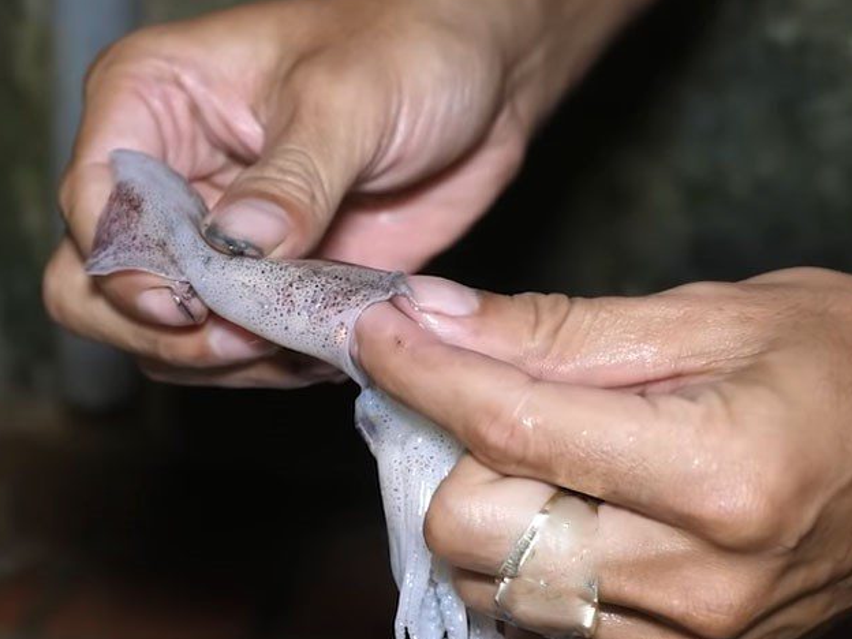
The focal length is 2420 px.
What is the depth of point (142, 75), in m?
0.625
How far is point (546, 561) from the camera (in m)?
0.495
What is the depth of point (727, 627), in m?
0.497
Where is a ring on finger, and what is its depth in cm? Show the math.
Pixel: (553, 572)
Endpoints: (544, 635), (567, 490)
Span in the image = √((567 - 544)² + (635 - 490)²) = 147 px
Actual span ≈ 3.0 cm
Distance = focal length · actual span / span in the image = 2420 · 3.0 / 147 = 49.4 cm
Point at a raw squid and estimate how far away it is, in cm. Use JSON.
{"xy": [325, 335], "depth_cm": 52.9}
